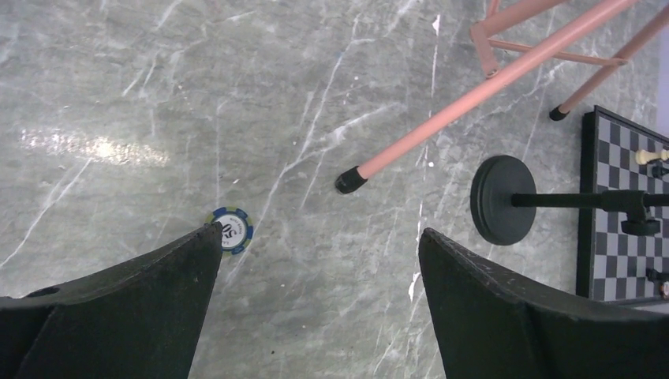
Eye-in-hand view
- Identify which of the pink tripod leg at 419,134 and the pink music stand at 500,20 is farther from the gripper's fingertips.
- the pink music stand
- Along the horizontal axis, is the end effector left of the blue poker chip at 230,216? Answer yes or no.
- no
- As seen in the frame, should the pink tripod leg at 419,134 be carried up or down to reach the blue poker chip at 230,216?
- down
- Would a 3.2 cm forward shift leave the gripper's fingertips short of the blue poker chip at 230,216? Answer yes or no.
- yes
